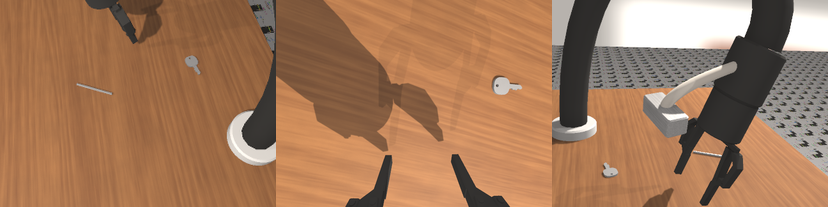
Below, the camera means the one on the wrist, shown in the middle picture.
**Say the depth of the key at (503, 86).
Options: 263 mm | 159 mm**
159 mm

**Could you estimate how far the spot at (477, 64) is from the camera?
Options: 156 mm | 87 mm | 48 mm**
156 mm

**distance from camera to the spot at (346, 148)?
Options: 66 mm | 138 mm**
138 mm

**Camera distance of the spot at (454, 81)?
Options: 152 mm | 251 mm | 414 mm | 682 mm**
152 mm

**The spot at (281, 43): less than 72 mm from camera?
Options: No | Yes**
No

